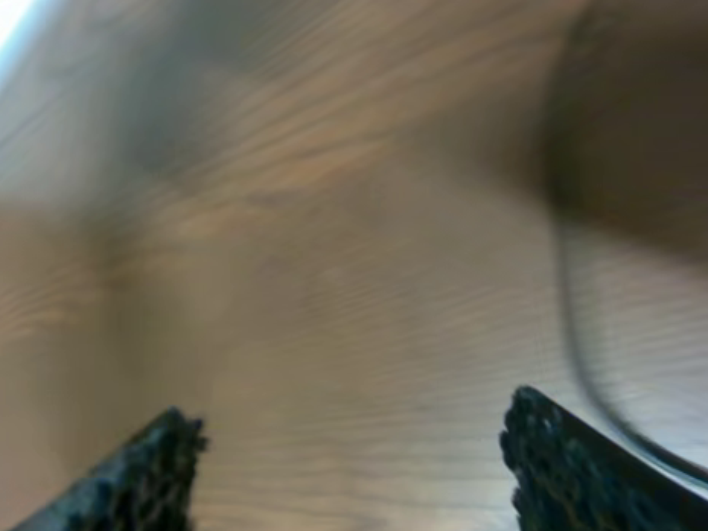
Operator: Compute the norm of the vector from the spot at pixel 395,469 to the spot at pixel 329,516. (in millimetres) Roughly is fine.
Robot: 53 millimetres
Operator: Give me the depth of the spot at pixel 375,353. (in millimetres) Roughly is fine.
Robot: 255 millimetres
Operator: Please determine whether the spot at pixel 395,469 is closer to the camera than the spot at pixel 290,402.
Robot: Yes
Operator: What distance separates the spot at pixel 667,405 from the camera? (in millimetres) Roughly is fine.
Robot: 179 millimetres
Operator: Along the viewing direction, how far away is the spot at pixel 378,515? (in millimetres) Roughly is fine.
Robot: 248 millimetres
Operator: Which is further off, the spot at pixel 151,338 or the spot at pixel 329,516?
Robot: The spot at pixel 151,338
